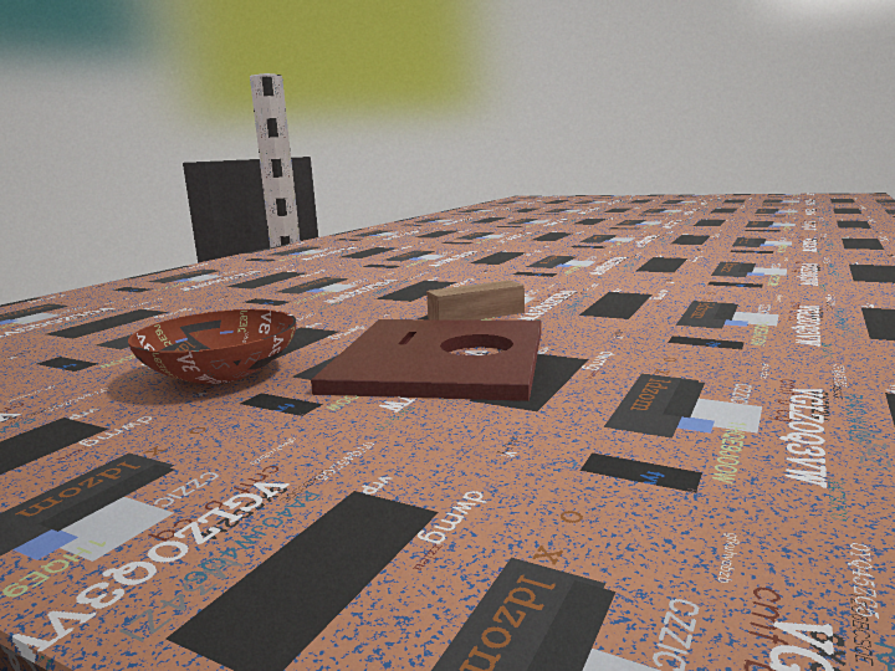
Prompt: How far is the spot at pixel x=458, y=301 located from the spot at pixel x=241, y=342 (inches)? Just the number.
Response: 6.2

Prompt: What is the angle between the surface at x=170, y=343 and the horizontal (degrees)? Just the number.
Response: 48

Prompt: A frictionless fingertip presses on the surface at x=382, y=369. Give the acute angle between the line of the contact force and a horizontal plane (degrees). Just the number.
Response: 90

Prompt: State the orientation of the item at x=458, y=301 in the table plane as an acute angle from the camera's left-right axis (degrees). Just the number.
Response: 23

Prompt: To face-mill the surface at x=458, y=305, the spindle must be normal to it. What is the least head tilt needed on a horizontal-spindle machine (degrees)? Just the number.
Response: 0

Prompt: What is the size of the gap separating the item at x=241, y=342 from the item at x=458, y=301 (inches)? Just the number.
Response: 4.5

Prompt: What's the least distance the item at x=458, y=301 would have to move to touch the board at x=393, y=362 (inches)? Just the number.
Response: 0.6

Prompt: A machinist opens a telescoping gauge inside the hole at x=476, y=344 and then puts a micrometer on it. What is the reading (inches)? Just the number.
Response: 1.8

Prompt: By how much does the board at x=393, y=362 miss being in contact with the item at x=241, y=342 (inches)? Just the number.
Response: 1.1

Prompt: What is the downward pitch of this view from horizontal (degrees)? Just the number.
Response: 16

